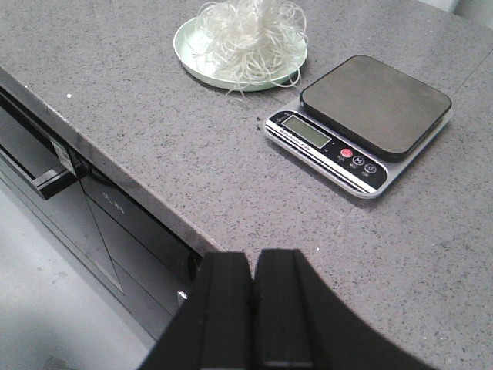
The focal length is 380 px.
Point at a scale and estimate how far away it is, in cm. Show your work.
Position in the image: (358, 125)
Edges: (318, 79), (408, 163)
Size in pixels = √((408 − 318)² + (163 − 79)²) = 123 px
Physical size ≈ 14.2 cm
Depth = focal length × physical size / size in pixels = 380 × 14.2 / 123 = 43.9 cm
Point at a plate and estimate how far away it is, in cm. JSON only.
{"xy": [190, 42], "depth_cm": 53.7}
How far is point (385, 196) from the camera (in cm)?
39.4
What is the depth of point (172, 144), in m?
0.42
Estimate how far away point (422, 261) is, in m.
0.35
